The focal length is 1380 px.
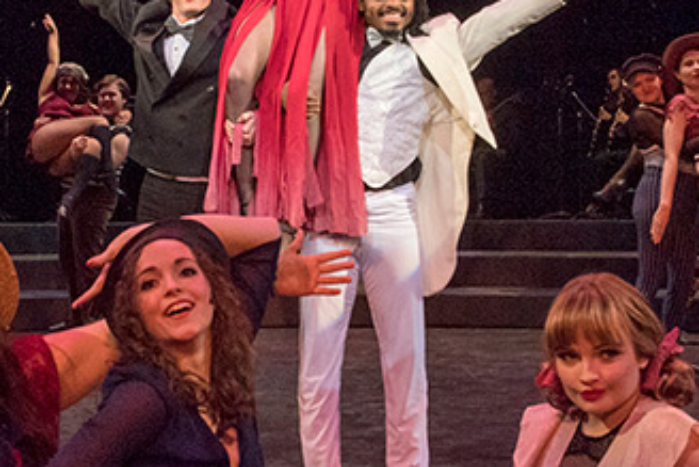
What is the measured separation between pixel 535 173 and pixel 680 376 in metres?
9.64

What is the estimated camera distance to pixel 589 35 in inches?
456

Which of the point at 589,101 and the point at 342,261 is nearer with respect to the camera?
the point at 342,261

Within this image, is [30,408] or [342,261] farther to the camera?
[342,261]

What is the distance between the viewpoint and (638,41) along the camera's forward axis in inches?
450

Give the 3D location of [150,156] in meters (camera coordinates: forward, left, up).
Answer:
(3.94, 0.57, 0.22)

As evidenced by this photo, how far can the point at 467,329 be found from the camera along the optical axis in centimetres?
810

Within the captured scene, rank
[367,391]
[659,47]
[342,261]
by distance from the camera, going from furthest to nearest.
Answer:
[659,47] → [367,391] → [342,261]

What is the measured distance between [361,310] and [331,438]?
4700 millimetres

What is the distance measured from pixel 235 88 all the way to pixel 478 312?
4.68 meters

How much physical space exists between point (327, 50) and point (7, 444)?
185 centimetres

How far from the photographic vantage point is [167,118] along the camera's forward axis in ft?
12.9

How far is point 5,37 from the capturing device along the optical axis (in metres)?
11.7

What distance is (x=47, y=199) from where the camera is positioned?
1198 cm

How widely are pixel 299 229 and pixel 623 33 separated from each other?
8.35 m

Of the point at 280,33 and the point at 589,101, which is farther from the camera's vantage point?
the point at 589,101

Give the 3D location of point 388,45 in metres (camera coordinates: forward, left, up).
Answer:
(3.75, -0.11, 0.51)

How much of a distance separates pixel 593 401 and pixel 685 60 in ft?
12.9

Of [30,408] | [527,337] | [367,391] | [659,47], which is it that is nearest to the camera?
[30,408]

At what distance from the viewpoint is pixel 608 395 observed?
2.06 meters

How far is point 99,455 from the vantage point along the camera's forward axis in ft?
6.42

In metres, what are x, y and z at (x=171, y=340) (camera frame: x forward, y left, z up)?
(2.10, 0.27, -0.16)

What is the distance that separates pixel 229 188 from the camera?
382 cm
